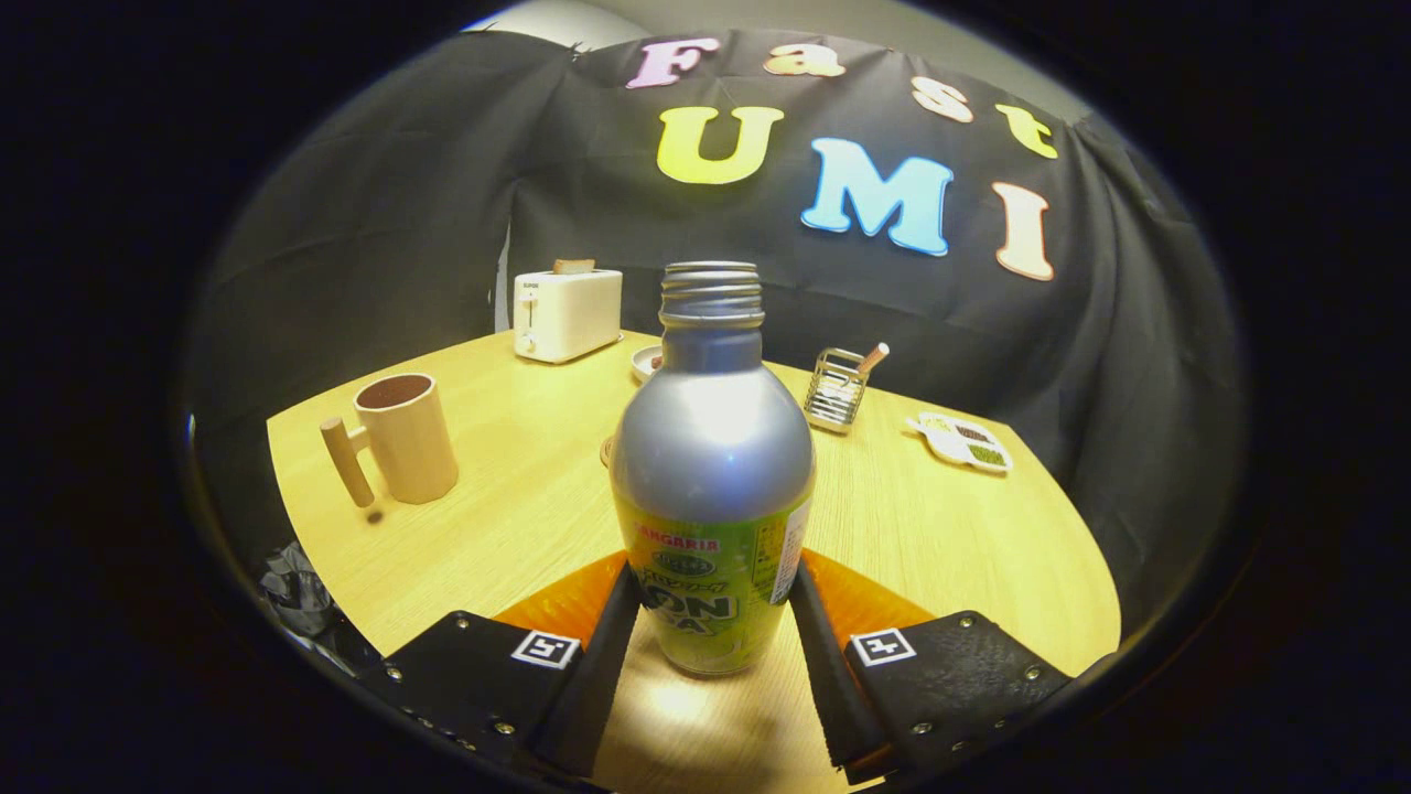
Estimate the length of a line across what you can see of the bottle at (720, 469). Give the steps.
Actual size ≈ 5.5 cm
Endpoints: (611, 469), (814, 469)
Apparent size = 814 - 611 = 203 px
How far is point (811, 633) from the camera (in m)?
0.090
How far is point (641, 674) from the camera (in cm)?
14.3
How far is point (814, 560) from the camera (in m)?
0.129
